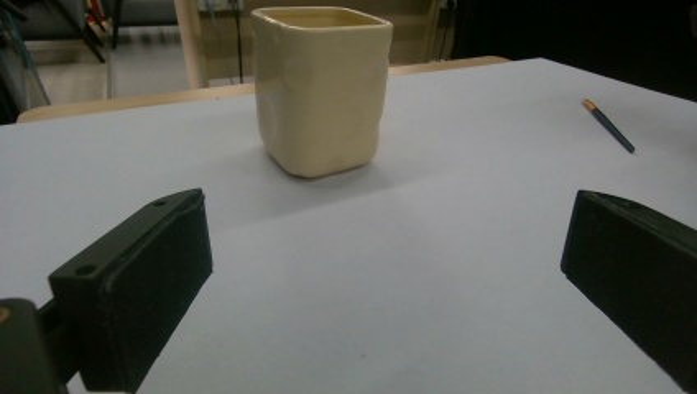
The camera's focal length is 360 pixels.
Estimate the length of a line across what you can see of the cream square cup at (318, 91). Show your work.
True size ~ 9.6 cm
Edges: (257, 91), (383, 91)
Size in pixels = 383 - 257 = 126 px
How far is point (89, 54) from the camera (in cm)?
290.2
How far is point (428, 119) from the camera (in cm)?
40.1
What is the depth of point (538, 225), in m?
0.253
